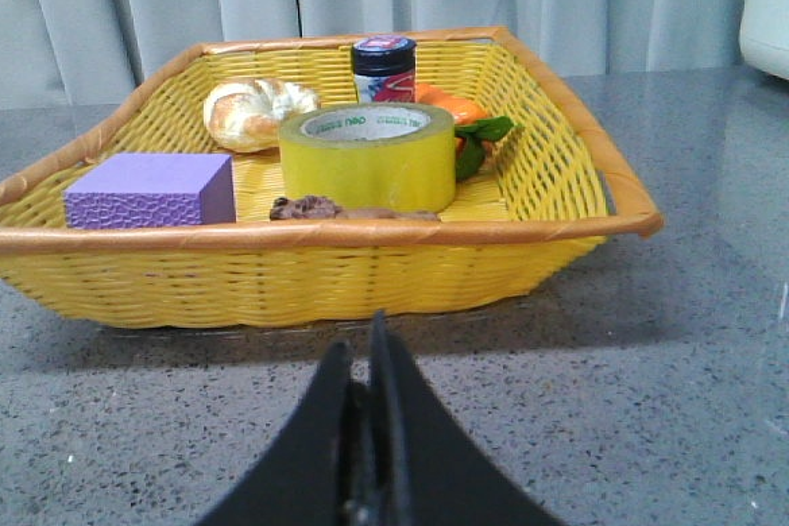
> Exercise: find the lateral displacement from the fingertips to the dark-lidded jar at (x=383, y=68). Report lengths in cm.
Probably 1.6 centimeters to the right.
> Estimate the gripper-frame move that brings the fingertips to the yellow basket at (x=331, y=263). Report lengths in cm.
Go 1.3 centimeters to the left, 4.2 centimeters down and 14.0 centimeters forward.
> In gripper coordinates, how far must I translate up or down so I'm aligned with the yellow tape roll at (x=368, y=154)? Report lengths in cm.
Shift 3.0 centimeters down.
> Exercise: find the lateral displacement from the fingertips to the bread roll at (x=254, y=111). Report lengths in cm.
Probably 8.1 centimeters to the left.
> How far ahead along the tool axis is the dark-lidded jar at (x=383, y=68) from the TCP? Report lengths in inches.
That'd be 15.2 inches.
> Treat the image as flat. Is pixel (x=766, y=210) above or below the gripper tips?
Pixel (x=766, y=210) appears above the gripper tips in the image.
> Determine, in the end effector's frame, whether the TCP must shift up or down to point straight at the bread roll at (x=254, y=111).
In gripper coordinates, pointing straight at the bread roll at (x=254, y=111) requires the gripper to move down.
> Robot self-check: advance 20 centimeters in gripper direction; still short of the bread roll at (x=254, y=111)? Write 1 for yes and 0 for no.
1
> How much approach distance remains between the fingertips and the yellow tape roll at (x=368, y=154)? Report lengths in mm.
I'd say 256 millimeters.
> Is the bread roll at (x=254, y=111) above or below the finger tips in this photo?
The bread roll at (x=254, y=111) appears above the finger tips in the photo.
